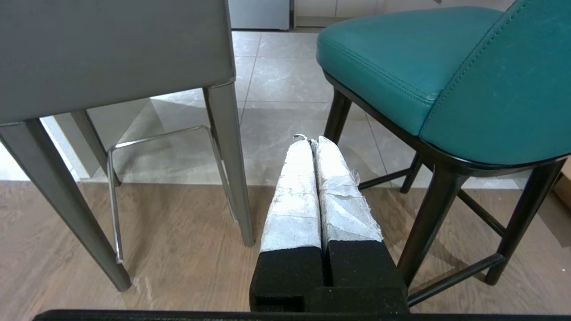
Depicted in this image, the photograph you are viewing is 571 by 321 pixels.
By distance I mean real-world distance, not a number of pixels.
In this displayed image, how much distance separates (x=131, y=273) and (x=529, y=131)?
91.6 centimetres

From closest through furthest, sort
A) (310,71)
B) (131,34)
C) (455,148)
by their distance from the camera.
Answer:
(455,148), (131,34), (310,71)

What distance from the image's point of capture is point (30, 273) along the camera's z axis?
806 mm

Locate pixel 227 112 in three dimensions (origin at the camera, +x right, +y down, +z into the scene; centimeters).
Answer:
(-11.4, -10.3, 56.4)

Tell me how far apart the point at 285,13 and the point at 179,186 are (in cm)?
178.2

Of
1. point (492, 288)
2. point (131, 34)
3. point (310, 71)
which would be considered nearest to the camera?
point (131, 34)

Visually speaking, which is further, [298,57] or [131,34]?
[298,57]

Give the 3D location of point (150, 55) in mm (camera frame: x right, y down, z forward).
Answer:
(-209, -168, 444)

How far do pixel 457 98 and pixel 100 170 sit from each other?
1.201 metres

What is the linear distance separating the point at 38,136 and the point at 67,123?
59.6 centimetres

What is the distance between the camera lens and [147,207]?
0.976m

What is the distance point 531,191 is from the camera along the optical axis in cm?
58.5

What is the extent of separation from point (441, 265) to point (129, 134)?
130.6 centimetres

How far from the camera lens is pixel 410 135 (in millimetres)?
390

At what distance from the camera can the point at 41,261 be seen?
0.830 meters

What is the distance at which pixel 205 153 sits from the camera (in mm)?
1194

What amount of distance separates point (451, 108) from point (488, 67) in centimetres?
5.6

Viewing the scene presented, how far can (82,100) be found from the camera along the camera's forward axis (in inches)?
17.65

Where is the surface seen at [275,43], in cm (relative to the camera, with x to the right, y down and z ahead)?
(-7.8, -87.3, 207.7)

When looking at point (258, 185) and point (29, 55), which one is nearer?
point (29, 55)

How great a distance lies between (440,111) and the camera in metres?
0.331

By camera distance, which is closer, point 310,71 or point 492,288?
point 492,288

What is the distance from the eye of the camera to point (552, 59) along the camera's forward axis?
0.243 m
